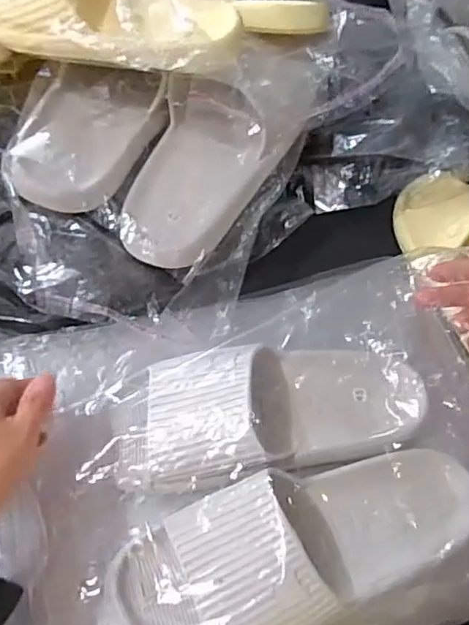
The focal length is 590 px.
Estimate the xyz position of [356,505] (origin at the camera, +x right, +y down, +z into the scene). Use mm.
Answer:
(91, 144, 422)

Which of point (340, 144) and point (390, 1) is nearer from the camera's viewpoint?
point (390, 1)

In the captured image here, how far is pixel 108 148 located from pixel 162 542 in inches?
13.21

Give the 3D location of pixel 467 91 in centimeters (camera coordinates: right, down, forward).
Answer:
(20.7, -19.5, 51.7)

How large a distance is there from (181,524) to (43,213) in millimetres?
284

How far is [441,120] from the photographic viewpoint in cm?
55.7

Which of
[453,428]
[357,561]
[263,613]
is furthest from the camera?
[453,428]

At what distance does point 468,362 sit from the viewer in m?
0.50

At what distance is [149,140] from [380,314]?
10.23 inches

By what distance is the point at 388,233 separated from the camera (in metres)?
0.60

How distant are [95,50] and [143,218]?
0.435 ft

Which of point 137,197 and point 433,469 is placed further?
point 137,197

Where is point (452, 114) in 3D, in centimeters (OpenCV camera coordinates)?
(20.9, -18.8, 55.6)

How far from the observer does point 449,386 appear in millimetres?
487

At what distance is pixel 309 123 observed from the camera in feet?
1.72

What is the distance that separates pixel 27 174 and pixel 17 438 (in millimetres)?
232

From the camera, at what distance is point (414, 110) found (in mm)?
568

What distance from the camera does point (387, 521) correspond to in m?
0.41

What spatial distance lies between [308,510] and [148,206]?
11.39 inches

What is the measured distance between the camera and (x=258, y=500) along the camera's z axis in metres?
0.38

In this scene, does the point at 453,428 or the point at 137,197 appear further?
the point at 137,197

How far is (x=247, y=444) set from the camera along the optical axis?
0.39m

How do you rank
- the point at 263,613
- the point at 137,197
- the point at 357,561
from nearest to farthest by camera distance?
the point at 263,613, the point at 357,561, the point at 137,197
